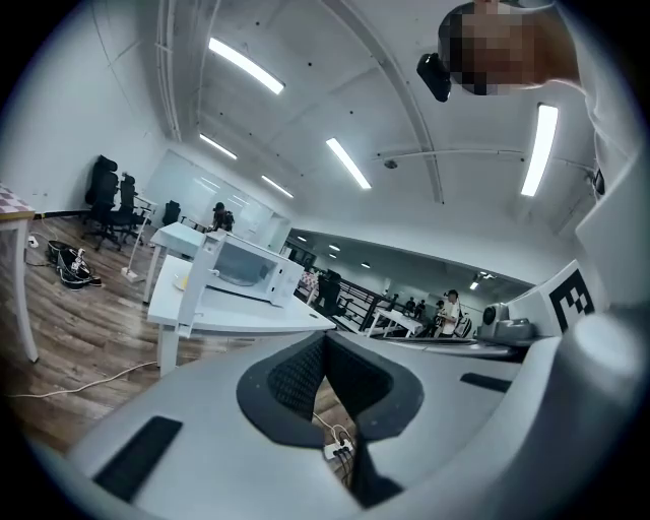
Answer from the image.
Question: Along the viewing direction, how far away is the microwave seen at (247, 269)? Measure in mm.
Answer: About 877 millimeters from the camera.

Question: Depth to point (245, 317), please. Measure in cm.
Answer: Somewhere near 52.5 centimeters.

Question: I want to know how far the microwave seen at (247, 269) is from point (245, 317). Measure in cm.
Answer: It comes to 41.8 centimeters.

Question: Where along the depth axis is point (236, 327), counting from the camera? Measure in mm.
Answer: 443 millimeters.

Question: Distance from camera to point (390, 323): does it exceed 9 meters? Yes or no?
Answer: no

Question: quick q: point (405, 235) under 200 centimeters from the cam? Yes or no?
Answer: no

